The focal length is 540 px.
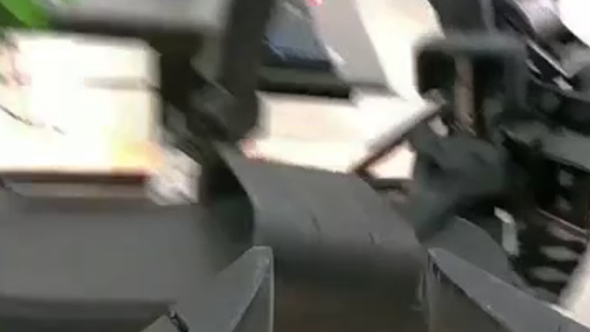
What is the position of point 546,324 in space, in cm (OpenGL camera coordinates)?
(3.4, -2.1, -7.1)

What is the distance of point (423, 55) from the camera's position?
32.0 cm

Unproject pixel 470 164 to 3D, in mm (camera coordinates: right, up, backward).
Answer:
(102, 1, -310)

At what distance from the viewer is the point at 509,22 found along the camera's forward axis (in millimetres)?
369

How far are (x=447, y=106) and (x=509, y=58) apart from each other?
0.047 m

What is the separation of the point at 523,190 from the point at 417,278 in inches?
4.22

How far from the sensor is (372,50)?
3.623 feet

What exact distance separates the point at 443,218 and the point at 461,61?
3.52 inches

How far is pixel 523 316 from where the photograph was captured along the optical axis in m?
0.073

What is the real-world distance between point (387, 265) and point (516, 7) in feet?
0.704

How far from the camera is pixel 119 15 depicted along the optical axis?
910 millimetres

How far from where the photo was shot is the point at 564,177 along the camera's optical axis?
1.019ft

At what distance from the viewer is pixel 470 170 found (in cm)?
30.9

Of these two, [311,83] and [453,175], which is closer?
[453,175]

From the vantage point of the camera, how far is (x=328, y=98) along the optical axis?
1.017 meters

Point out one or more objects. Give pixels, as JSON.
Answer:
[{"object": "slide", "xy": [147, 271]}]

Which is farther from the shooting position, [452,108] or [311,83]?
[311,83]
